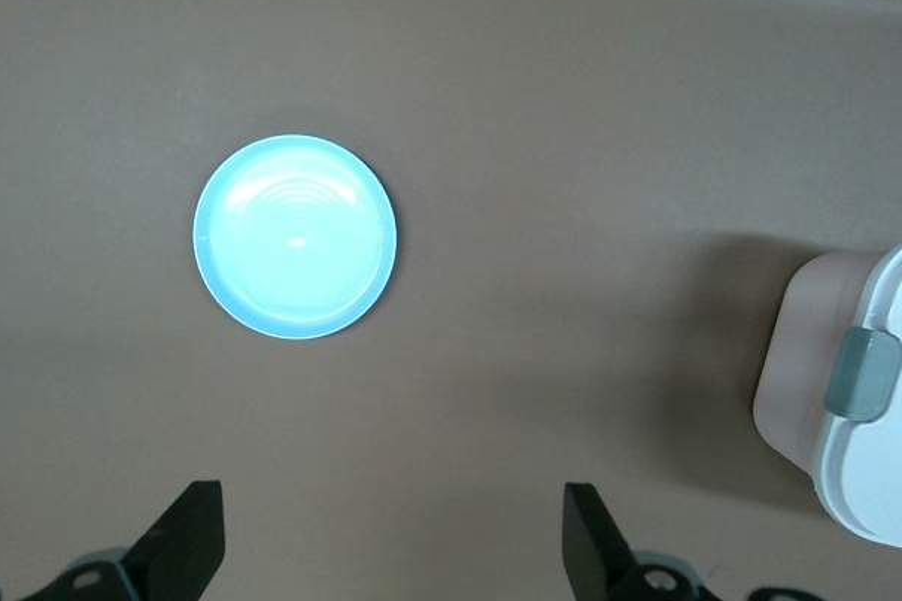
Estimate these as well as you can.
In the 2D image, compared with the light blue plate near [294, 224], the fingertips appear lower.
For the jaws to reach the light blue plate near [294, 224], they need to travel 11.6 centimeters to the left, 9.7 centimeters up and 38.2 centimeters forward.
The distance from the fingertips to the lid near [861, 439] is 40.2 centimeters.
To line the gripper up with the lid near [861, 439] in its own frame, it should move 31.7 centimeters to the right and 6.0 centimeters down.
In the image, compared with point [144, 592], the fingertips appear higher.
